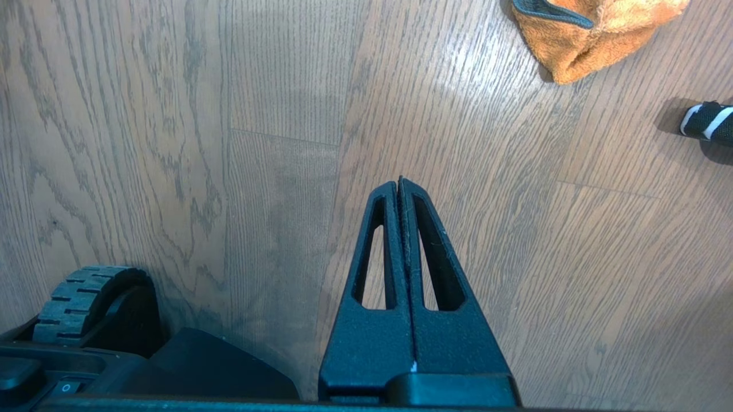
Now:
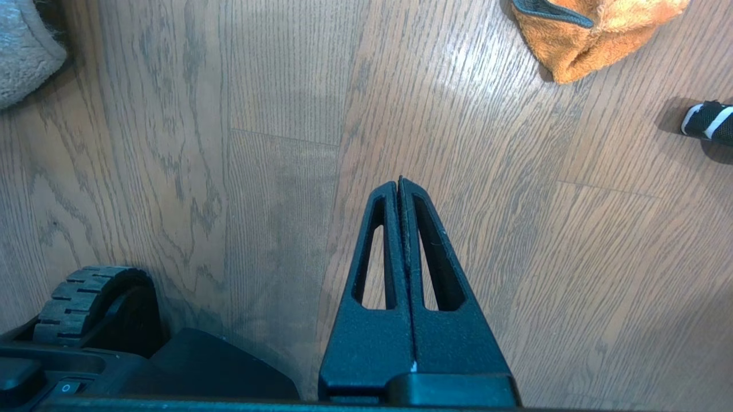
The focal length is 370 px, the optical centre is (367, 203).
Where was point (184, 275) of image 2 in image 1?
[184, 275]
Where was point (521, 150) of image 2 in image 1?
[521, 150]
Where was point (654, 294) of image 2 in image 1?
[653, 294]
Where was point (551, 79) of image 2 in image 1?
[550, 79]
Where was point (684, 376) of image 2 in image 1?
[683, 376]
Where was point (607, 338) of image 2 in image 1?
[607, 338]
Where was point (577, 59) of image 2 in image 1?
[577, 60]
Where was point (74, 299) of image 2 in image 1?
[74, 299]
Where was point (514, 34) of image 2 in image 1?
[514, 35]
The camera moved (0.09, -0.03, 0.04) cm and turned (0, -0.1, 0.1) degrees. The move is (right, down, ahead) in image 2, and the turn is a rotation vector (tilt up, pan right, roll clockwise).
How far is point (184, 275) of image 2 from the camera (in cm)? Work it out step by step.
Same point in image 1: (184, 275)
Lens distortion: small
Without the rotation = (184, 275) rotated by (0, 0.1, -0.1) degrees = (185, 275)
Shift in x = 185 - 184 = 1 px, too small to triangulate
Estimated depth ≈ 49.3 cm
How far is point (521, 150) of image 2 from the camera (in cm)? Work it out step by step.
Same point in image 1: (521, 150)
Lens distortion: small
Without the rotation = (521, 150) rotated by (0, 0.1, -0.1) degrees = (522, 150)
Shift in x = 522 - 521 = 1 px, too small to triangulate
Estimated depth ≈ 41.3 cm
